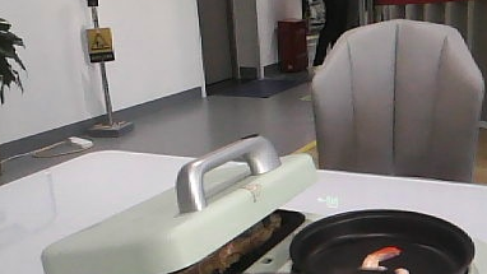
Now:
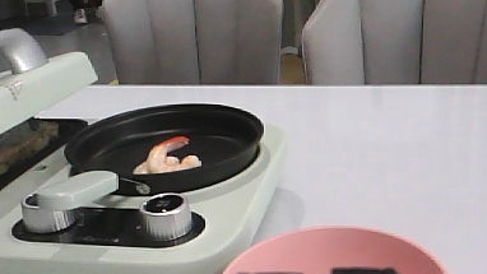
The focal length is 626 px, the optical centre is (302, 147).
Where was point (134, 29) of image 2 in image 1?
[337, 108]
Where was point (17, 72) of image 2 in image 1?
[256, 173]
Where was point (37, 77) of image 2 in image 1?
[272, 180]
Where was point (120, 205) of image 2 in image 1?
out of view
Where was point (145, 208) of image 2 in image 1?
out of view
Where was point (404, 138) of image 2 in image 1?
out of view
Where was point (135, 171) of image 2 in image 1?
out of view
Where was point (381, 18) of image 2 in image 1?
out of view
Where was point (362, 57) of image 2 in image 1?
out of view
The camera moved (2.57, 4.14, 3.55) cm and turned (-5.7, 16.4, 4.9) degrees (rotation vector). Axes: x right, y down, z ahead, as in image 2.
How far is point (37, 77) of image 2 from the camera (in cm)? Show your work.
Same point in image 1: (272, 180)
Lens distortion: small
Without the rotation = (272, 180) rotated by (5.7, -16.4, -4.9) degrees = (85, 128)
Disparity in y = 128 - 77 = 51 px
Pixels from centre = 128 - 147 = -19 px
Depth = (focal length * move down - pixels from centre * move ahead) / disparity = (626 * 4.14 - (-19) * 3.55) / 51 = (2591.64 - (-67.45)) / 51 = 2659.09 / 51 = 52.1 cm
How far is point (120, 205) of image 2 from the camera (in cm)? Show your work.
Same point in image 1: out of view, so can't triangulate
Estimated depth: about 45.7 cm
